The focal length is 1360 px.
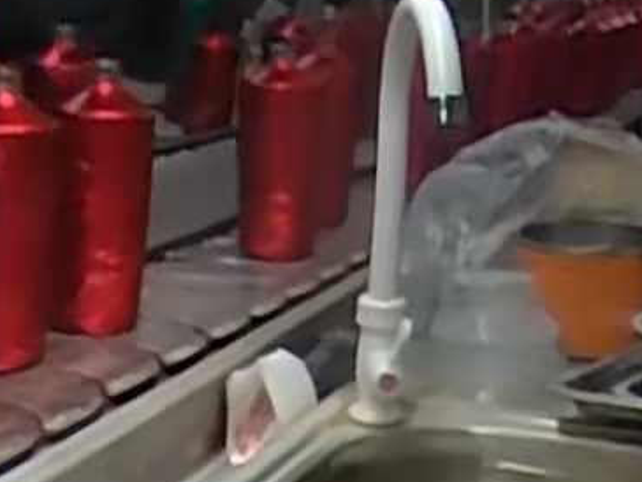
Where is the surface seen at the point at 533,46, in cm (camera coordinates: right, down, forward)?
(33.9, -30.9, 214.5)

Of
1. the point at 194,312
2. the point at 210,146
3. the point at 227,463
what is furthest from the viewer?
the point at 210,146

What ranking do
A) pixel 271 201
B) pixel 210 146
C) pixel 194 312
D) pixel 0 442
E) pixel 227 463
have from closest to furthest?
pixel 0 442, pixel 227 463, pixel 194 312, pixel 271 201, pixel 210 146

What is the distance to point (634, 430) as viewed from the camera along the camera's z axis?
0.94 metres

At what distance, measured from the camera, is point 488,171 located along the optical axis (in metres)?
1.20

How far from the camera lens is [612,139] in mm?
1258

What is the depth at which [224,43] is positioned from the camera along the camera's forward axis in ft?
6.28

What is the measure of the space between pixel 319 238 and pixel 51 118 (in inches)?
22.28

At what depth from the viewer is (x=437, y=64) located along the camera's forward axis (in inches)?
29.86

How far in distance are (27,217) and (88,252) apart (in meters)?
0.09

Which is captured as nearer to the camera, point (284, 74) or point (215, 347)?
point (215, 347)

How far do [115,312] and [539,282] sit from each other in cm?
33.5

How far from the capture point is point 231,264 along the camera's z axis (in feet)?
4.30

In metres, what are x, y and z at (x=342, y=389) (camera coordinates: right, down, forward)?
(0.016, 0.111, 1.032)

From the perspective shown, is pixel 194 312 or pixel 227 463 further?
pixel 194 312

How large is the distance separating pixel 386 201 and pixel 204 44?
1076 millimetres

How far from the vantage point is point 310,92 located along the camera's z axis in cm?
130.5

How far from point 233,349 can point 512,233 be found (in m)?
0.28

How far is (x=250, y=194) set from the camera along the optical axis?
4.337ft

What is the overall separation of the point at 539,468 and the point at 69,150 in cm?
41.0

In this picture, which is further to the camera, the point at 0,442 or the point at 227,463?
the point at 227,463

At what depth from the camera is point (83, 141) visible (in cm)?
101.8

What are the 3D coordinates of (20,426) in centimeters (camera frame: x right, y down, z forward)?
(-18.8, 11.6, 87.5)
